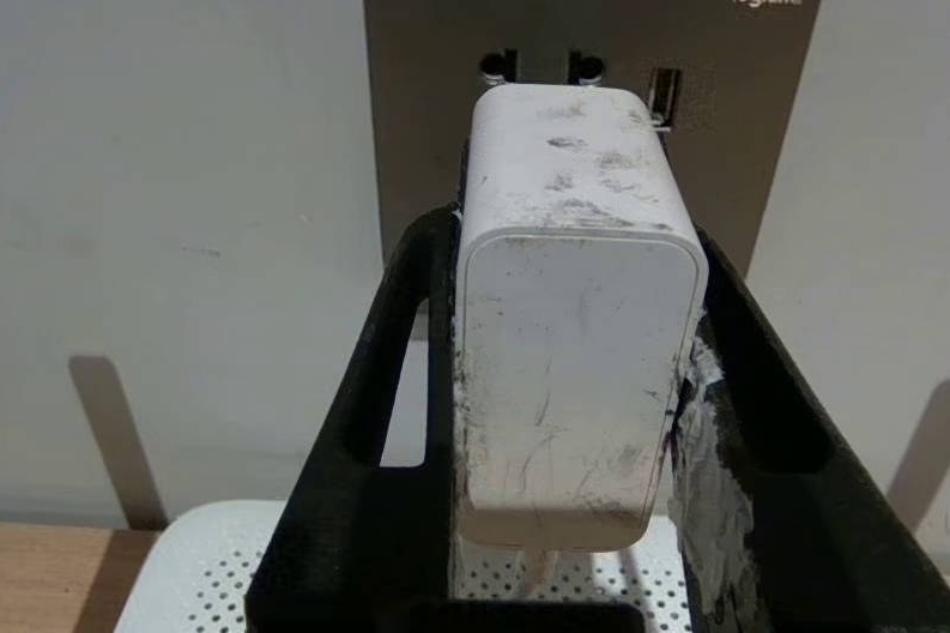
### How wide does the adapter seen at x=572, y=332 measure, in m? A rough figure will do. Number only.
0.03

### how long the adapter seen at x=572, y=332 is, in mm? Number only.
70

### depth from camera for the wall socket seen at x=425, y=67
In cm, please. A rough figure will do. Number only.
15

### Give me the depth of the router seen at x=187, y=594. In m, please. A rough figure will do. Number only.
0.20

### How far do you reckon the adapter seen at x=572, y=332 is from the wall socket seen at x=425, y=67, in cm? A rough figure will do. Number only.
8

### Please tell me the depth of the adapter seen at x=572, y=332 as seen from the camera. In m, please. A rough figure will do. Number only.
0.10

